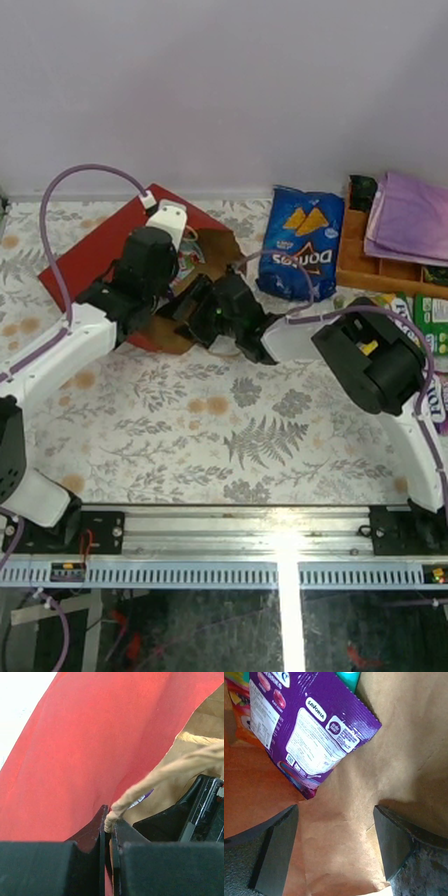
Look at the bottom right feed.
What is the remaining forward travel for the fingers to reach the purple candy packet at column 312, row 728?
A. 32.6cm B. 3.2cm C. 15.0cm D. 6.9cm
D.
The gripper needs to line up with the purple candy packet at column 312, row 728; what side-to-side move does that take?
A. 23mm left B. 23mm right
A.
